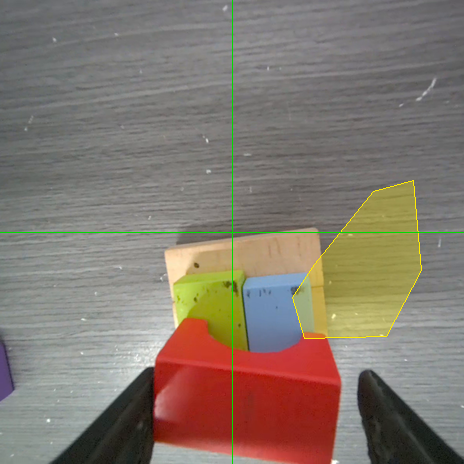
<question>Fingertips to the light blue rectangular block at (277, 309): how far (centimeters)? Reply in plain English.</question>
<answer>2.6cm from the fingertips.</answer>
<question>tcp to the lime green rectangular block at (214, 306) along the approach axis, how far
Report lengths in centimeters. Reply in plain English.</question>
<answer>Roughly 2.4cm.</answer>
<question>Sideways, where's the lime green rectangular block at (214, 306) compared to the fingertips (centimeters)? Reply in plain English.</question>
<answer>It's 1.9cm left.</answer>
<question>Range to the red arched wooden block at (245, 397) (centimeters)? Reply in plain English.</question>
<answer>Somewhere near 8.0cm.</answer>
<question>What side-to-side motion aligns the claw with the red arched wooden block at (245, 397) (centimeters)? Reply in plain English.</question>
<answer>0.4cm left, approximately.</answer>
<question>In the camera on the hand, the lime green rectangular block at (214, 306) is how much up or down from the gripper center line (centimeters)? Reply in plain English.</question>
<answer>1.2cm up.</answer>
